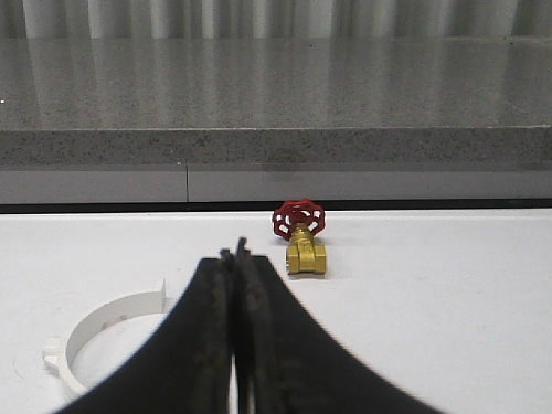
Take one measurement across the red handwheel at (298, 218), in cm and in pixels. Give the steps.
Real size ≈ 5.0 cm
Opposite edges: (272, 222), (324, 216)
Size in pixels = √((324 - 272)² + (222 - 216)²) = 52 px
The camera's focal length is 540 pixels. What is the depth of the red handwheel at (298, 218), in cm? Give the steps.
Distance = focal length · real size / size in pixels = 540 · 5.0 / 52 = 51.9 cm
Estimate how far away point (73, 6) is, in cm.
110.5
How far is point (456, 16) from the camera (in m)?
1.118
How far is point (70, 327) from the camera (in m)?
0.396
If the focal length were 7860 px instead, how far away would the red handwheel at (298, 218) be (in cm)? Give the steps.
Distance = focal length · real size / size in pixels = 7860 · 5.0 / 52 = 755.8 cm
